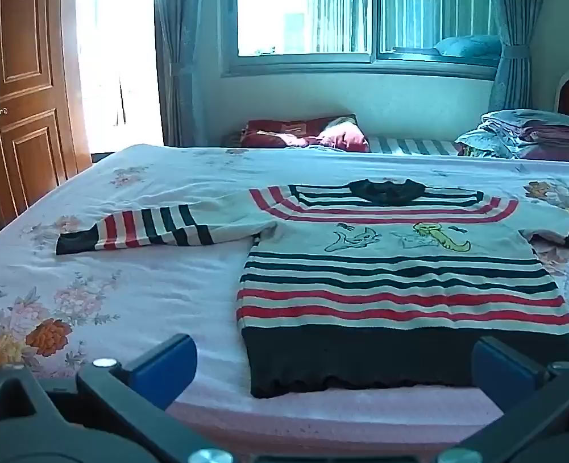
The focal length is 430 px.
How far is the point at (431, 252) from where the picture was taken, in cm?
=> Around 61.0 cm.
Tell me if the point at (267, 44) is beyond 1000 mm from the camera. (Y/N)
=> Y
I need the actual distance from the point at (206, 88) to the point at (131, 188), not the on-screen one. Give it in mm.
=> I get 1696 mm.
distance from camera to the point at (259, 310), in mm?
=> 499 mm from the camera.
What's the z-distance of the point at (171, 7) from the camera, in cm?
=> Close to 207.5 cm.
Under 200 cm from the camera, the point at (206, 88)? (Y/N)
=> N
